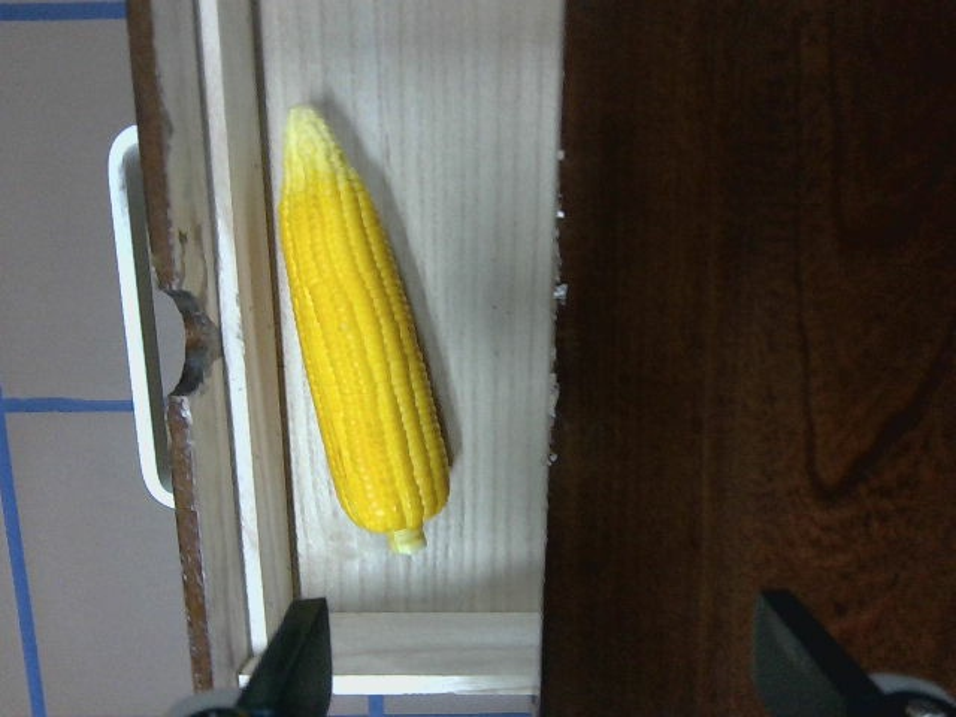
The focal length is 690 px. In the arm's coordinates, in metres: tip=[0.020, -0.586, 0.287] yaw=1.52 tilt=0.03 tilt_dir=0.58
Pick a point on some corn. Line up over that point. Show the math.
Corn: pixel (366, 372)
Where the gripper would land: (505, 440)
Error right in the picture ≈ -0.057 m
Error up in the picture ≈ 0.037 m
Picture right, in the arm's axes = (cos(yaw), sin(yaw)) = (cos(1.52), sin(1.52)) = (0.051, 0.999)
Picture up, in the arm's axes = (-sin(yaw), cos(yaw)) = (-0.999, 0.051)
Move = error right × picture right + error up × picture up = -0.057 × (0.051, 0.999) + 0.037 × (-0.999, 0.051) = (-0.040, -0.055) m
New position = tip + move = (0.020, -0.586) + (-0.040, -0.055) = (-0.020, -0.641) m
Length of the move = √((-0.040)² + (-0.055)²) = 0.068 m
Lined up before moving (within 0.02 m)? 0.068 ≥ 0.02, so no
